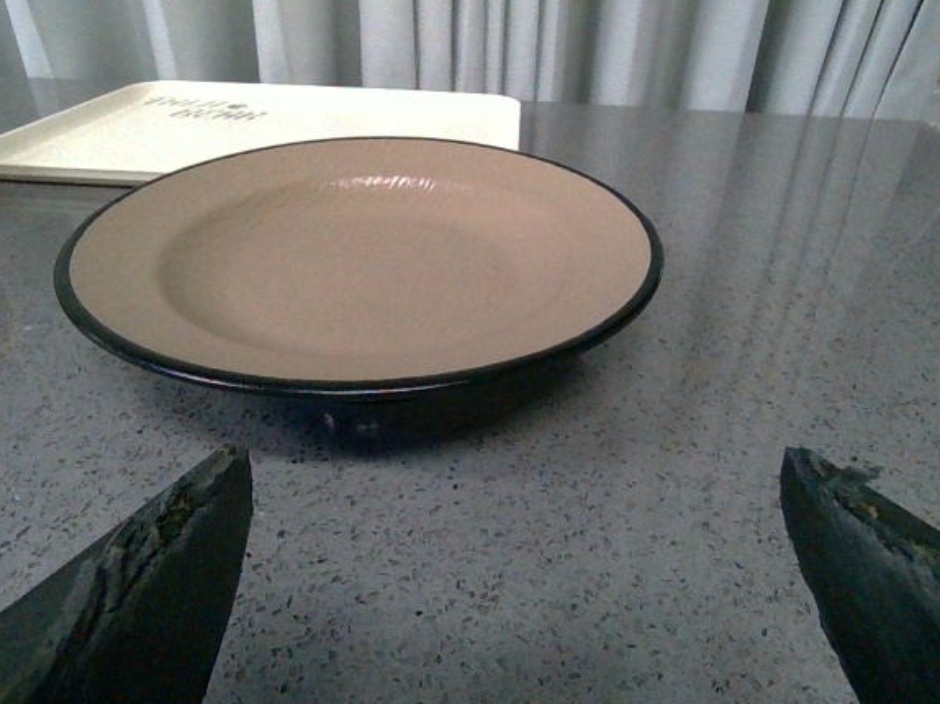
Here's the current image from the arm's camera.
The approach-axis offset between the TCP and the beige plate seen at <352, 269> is 19 cm.
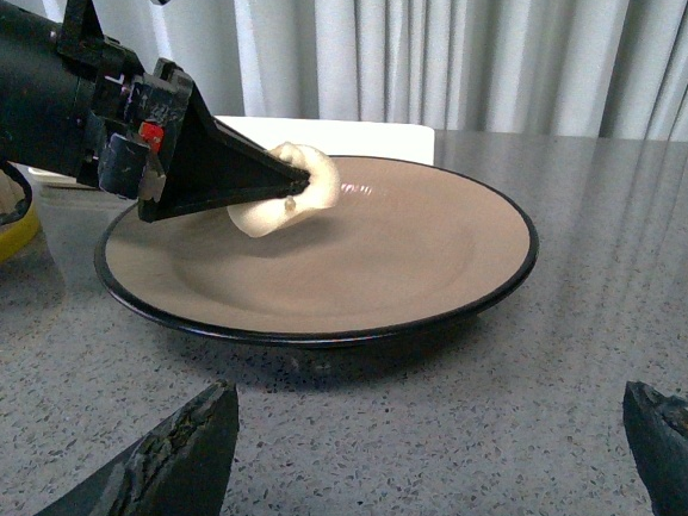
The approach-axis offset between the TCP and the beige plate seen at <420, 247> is 19 cm.
